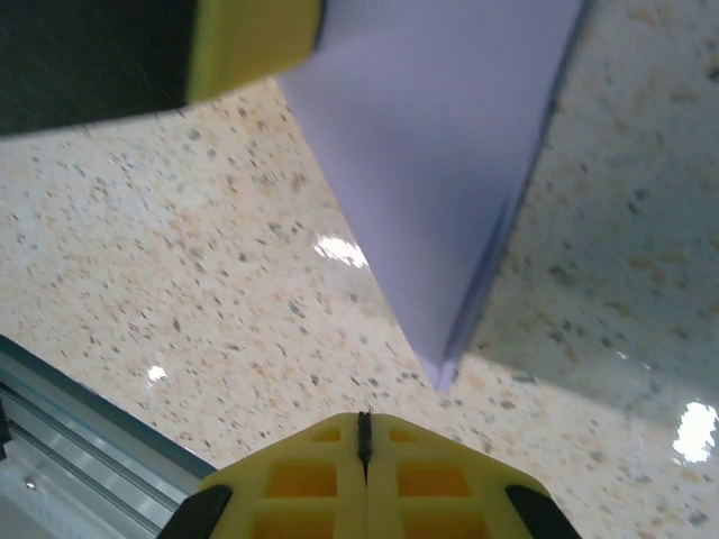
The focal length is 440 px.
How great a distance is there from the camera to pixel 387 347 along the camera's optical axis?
0.410 feet

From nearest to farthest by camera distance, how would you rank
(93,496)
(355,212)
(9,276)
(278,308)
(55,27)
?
1. (55,27)
2. (355,212)
3. (278,308)
4. (9,276)
5. (93,496)

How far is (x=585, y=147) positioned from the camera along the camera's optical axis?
0.286 ft

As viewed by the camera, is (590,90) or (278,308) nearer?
(590,90)

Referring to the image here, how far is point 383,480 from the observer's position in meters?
0.07

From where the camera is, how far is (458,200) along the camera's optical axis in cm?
10.2

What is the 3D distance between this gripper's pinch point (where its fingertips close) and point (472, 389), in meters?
0.04

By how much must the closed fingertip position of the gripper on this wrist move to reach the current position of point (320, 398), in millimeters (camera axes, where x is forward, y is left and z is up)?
(51, 15, -6)

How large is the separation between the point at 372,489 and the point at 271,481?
0.02 meters

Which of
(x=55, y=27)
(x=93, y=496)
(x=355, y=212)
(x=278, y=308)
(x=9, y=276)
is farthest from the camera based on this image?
(x=93, y=496)

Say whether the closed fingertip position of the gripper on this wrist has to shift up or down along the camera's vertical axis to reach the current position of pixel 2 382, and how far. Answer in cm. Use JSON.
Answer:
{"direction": "down", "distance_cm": 3.2}

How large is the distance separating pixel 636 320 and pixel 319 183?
0.08 metres

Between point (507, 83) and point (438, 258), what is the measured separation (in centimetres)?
4.2

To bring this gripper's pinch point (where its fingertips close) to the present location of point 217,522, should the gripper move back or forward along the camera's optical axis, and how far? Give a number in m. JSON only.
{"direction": "back", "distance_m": 0.037}

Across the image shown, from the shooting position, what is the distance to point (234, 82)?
0.272ft

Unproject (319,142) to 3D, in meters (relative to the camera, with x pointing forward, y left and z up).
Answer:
(0.114, 0.011, 0.034)

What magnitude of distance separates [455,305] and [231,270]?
0.07 meters

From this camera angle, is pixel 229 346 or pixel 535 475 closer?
pixel 535 475

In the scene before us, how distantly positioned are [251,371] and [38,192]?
120 millimetres

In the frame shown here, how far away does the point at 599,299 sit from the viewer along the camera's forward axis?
3.73 inches

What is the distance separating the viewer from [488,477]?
0.07 m

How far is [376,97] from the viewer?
0.338 feet

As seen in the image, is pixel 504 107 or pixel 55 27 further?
pixel 504 107

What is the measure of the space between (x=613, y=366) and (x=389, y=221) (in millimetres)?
62

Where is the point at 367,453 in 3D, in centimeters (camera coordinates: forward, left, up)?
(7.3, -0.1, -3.0)

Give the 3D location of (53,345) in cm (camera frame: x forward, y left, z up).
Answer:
(21.9, 15.5, -3.6)

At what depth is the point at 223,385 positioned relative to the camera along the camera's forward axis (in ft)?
0.54
